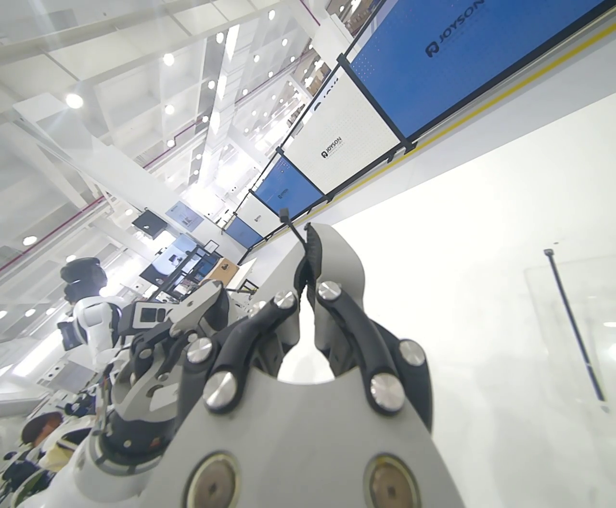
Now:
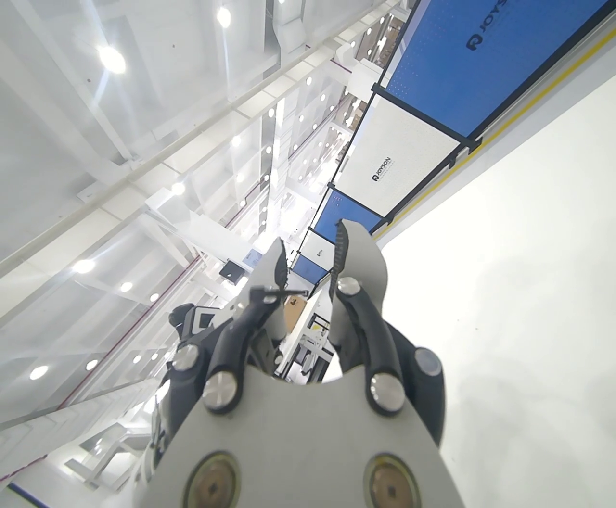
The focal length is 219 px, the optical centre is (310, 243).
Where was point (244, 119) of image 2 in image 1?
[182, 33]
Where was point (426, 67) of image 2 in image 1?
[390, 56]
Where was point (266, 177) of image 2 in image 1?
[205, 118]
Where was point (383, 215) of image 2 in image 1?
[324, 193]
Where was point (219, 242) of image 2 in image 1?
[135, 186]
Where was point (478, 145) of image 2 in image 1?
[413, 147]
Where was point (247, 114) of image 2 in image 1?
[188, 28]
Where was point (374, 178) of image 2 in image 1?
[323, 154]
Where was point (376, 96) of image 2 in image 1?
[340, 68]
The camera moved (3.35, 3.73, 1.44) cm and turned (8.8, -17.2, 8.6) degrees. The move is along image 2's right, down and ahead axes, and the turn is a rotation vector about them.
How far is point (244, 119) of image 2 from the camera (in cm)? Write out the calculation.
Match in image 1: (182, 33)
Lens distortion: small
Without the rotation = (182, 33) rotated by (-8.8, 17.2, -8.6) degrees = (247, 121)
Disparity in x = 247 - 244 = 3 px, too small to triangulate
Depth by eye ~ 616.8 cm
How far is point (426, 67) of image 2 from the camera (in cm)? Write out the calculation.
Match in image 1: (390, 56)
Lens distortion: small
Without the rotation = (390, 56) rotated by (-8.8, 17.2, -8.6) degrees = (431, 73)
Disparity in y = 73 - 67 = 6 px, too small to triangulate
Depth by eye ~ 176.2 cm
